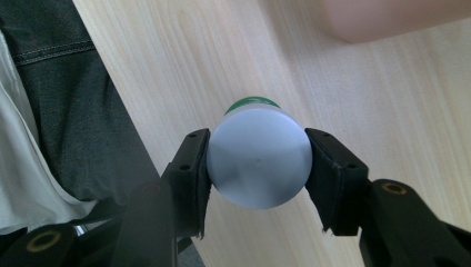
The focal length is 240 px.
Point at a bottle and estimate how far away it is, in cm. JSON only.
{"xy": [259, 158], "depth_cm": 8.8}
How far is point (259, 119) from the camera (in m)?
0.086
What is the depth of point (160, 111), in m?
0.194
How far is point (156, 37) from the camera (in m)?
0.181
